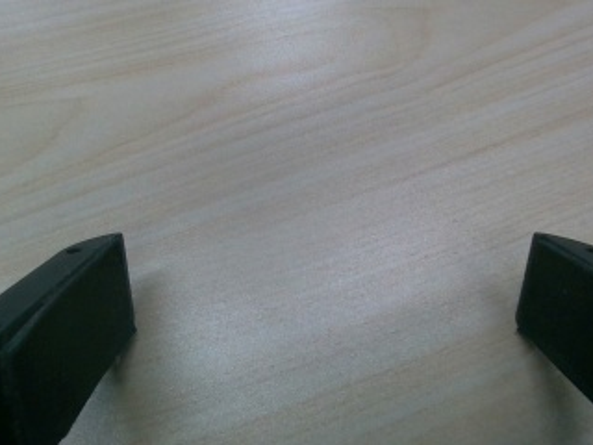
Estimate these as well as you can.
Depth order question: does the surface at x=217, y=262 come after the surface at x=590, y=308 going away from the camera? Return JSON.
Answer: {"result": true}
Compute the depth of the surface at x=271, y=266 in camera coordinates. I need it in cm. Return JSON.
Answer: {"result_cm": 11}
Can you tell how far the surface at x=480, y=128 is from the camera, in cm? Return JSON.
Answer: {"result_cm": 13}
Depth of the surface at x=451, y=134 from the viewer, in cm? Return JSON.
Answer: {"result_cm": 13}
